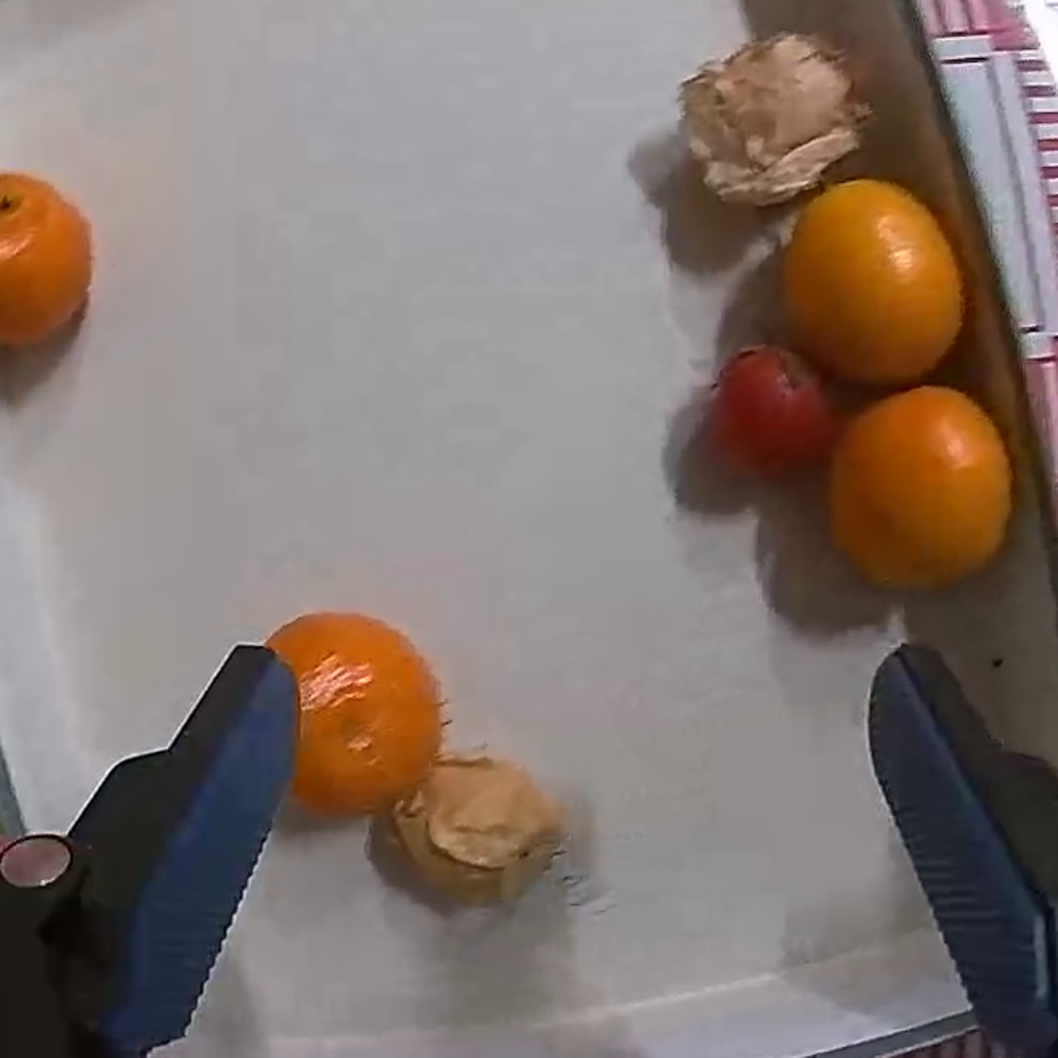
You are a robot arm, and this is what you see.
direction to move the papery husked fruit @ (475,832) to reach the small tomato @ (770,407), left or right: right
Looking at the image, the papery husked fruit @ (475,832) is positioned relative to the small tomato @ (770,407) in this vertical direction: down.
